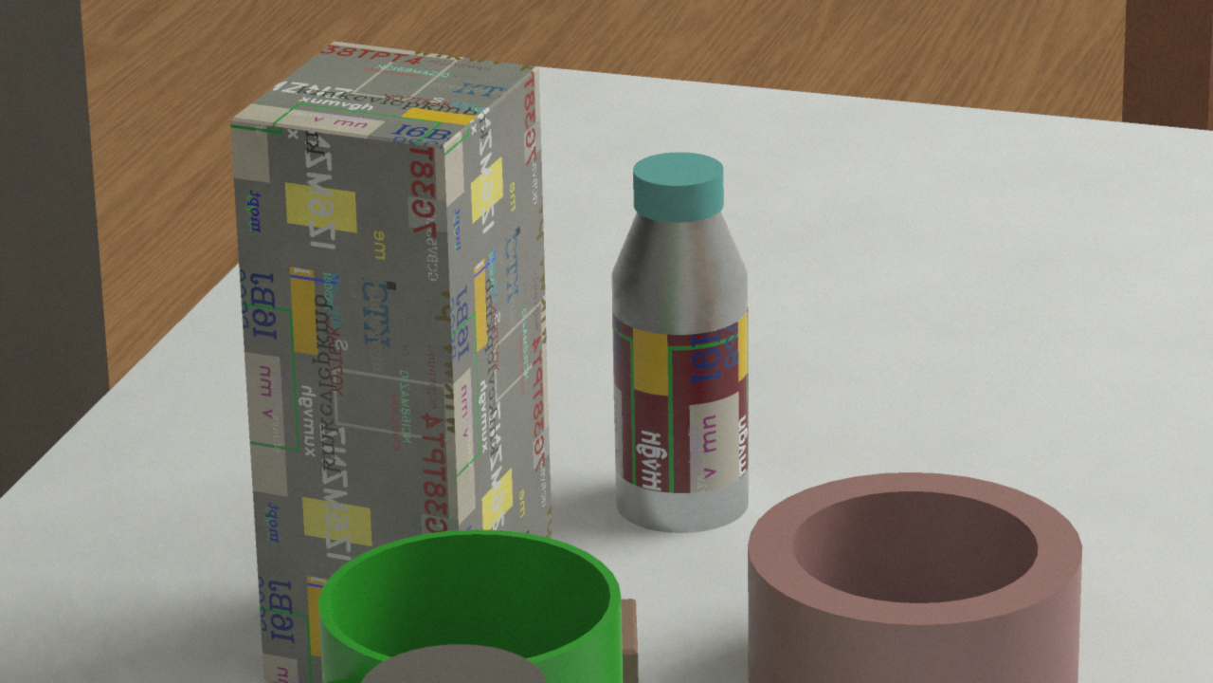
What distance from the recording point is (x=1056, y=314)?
5.050 feet

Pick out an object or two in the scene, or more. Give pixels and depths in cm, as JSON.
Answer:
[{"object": "box", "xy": [388, 317], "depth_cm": 121.9}]

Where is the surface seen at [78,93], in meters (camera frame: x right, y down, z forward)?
(-0.243, -0.114, 1.875)

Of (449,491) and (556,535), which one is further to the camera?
(556,535)

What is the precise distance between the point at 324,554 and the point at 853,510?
0.17 metres

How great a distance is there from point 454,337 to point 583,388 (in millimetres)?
275

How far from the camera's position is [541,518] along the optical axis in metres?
1.30

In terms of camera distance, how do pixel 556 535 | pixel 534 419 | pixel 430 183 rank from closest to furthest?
pixel 430 183 < pixel 534 419 < pixel 556 535

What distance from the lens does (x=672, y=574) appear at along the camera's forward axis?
1352mm

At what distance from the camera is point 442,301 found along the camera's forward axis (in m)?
1.21

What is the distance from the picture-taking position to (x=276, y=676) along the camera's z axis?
128.8cm

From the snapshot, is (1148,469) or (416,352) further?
(1148,469)

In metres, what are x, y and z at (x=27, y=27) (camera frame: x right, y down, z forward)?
(-0.258, -0.139, 1.815)

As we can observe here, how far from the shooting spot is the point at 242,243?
1228mm

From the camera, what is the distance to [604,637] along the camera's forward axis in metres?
1.14

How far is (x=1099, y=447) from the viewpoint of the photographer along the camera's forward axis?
1.43 m

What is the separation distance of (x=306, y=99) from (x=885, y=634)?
236 millimetres
